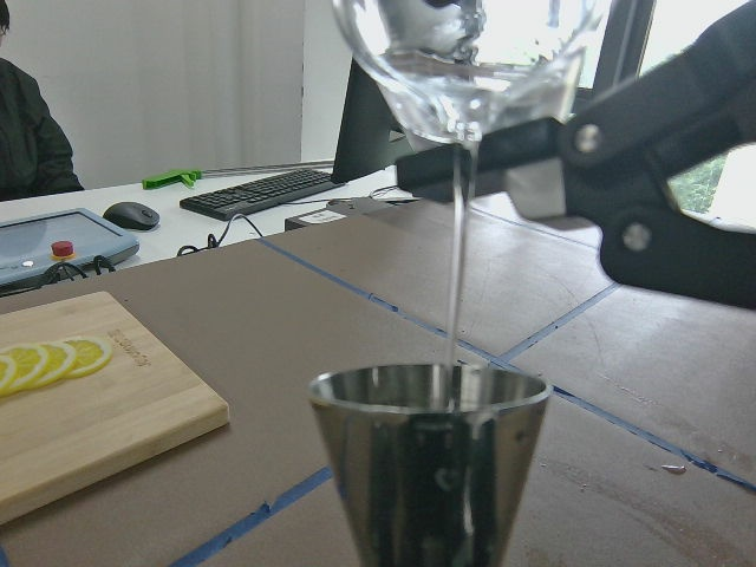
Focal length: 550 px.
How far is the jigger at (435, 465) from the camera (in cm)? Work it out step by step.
True size ≈ 3.8 cm
Edges: (332, 465), (528, 465)
Size in pixels = 528 − 332 = 196 px
Distance from the camera = focal length × true size / size in pixels = 550 × 3.8 / 196 = 10.7 cm
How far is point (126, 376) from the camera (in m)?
0.426
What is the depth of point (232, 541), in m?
0.319
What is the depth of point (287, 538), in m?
0.325
